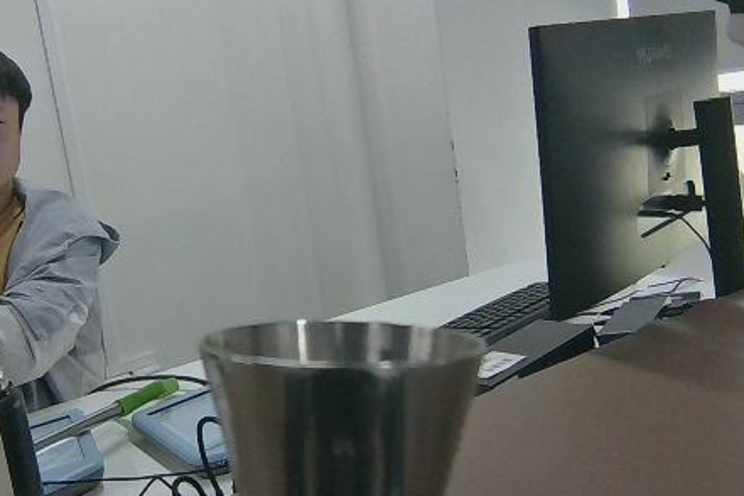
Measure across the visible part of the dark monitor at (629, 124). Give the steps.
Real span: about 31.4 cm
Opposite edges: (621, 19), (641, 276)
Span in the image = sqrt((641 - 621)^2 + (276 - 19)^2) = 258 px
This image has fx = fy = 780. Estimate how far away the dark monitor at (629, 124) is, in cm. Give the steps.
Depth = focal length * real span / span in the image = 780 * 31.4 / 258 = 94.9 cm
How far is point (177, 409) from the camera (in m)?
1.082
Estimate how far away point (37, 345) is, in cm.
121.8
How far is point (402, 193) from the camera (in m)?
2.519
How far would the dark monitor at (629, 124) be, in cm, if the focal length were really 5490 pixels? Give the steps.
Depth = focal length * real span / span in the image = 5490 * 31.4 / 258 = 668.2 cm
